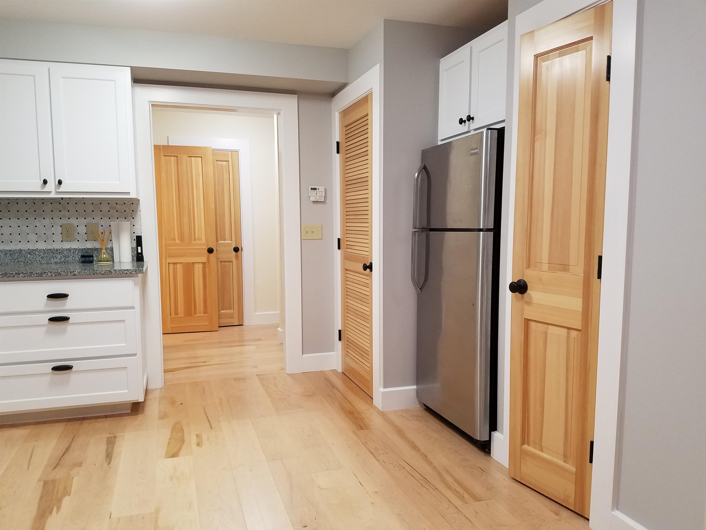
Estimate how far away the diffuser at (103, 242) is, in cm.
363.5
